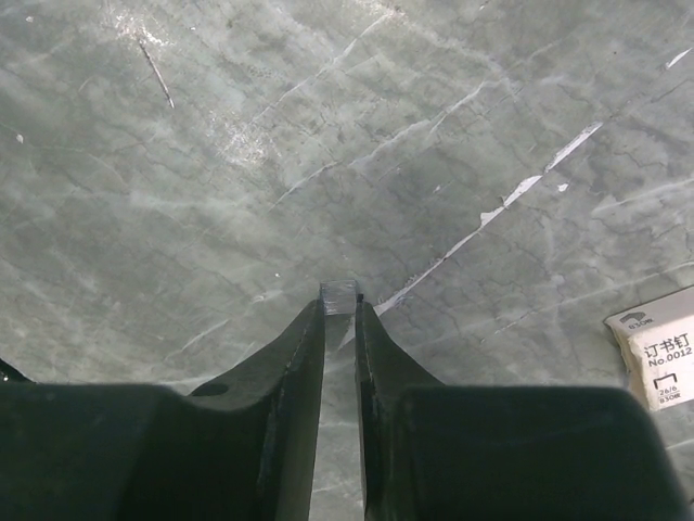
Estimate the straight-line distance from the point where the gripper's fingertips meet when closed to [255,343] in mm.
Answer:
35

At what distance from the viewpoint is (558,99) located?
125 mm

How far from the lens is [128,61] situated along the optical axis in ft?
0.413

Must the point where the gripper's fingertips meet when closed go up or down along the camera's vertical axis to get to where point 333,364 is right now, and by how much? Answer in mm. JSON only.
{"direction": "down", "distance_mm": 21}

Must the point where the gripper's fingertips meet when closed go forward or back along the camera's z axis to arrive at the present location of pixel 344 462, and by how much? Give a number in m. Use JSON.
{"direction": "forward", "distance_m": 0.027}

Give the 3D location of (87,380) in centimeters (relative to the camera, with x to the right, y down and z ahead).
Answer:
(-10.6, 4.8, 16.7)

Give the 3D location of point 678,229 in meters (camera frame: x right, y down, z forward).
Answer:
(0.105, -0.009, 0.137)

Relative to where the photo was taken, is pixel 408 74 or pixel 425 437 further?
pixel 408 74

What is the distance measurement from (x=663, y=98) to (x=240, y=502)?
0.487ft

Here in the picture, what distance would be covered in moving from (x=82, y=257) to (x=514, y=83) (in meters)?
0.153

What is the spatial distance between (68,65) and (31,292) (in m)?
0.082

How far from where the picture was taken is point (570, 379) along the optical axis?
158mm

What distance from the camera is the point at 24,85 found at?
0.424 ft

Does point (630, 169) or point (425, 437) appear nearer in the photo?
point (425, 437)

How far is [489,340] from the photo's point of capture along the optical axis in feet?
0.504

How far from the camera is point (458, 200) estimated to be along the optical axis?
0.136 m

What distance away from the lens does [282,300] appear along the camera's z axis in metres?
0.151

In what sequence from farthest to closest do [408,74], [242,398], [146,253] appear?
[146,253] > [408,74] > [242,398]

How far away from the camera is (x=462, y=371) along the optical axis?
0.159 meters

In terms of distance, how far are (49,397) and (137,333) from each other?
139mm

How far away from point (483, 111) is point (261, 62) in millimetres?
67

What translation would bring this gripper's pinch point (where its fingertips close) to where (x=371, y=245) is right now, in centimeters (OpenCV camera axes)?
(1.1, -2.3, -0.6)

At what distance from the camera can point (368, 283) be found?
0.148 metres

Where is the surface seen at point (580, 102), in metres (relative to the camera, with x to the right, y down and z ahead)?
(0.067, -0.046, 0.125)

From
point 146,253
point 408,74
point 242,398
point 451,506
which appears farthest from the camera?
point 146,253

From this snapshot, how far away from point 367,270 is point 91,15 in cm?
11.2

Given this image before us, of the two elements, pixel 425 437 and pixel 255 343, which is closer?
pixel 425 437
